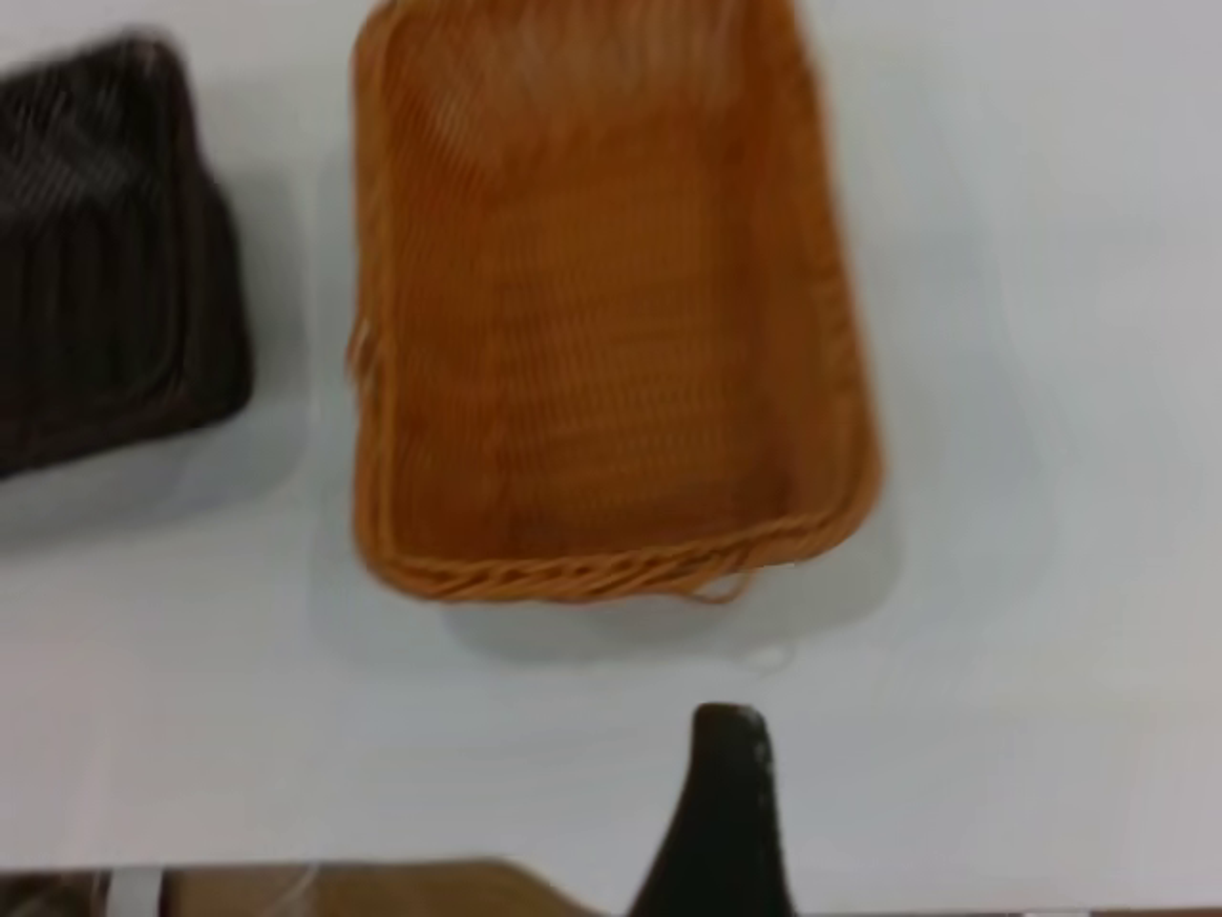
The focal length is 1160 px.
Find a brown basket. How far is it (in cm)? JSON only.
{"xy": [604, 358], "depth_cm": 52.9}
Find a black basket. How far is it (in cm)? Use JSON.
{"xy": [96, 157], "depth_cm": 59.8}
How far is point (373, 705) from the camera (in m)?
0.495
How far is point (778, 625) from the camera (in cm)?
47.4
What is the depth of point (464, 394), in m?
0.520
